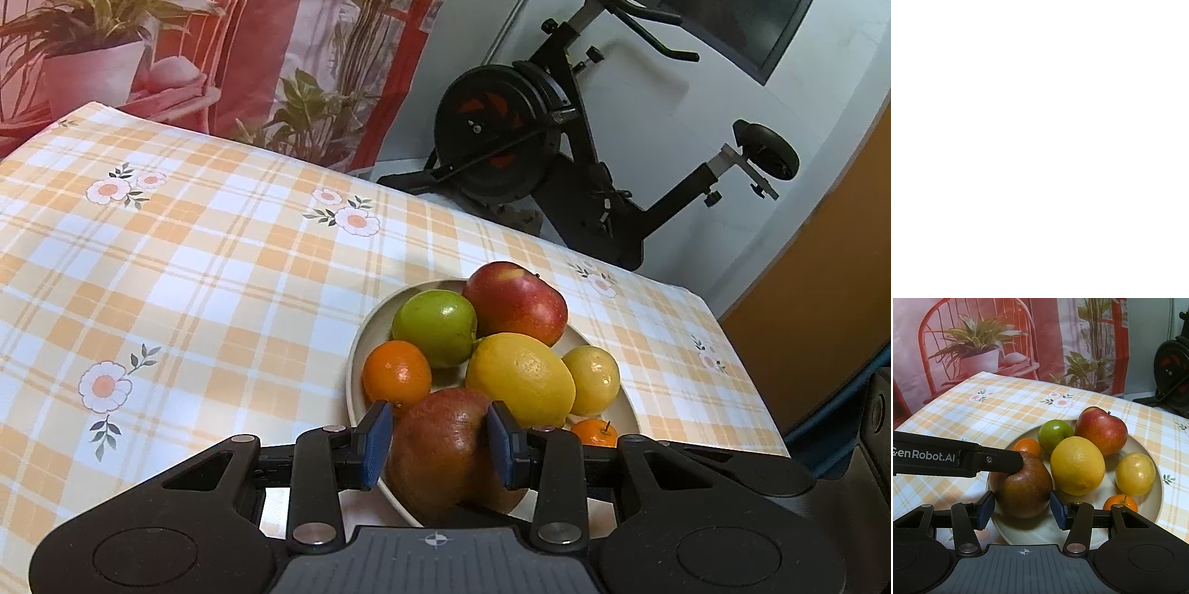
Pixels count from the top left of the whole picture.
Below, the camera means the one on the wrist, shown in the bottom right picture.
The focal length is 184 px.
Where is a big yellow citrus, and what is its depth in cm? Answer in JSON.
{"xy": [1078, 464], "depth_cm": 16.4}
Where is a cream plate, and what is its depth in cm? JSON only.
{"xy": [1158, 488], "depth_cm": 15.0}
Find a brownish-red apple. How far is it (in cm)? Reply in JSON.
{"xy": [1025, 488], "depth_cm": 14.3}
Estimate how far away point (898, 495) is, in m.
0.241
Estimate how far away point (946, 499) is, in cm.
22.5
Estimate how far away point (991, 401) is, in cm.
39.6
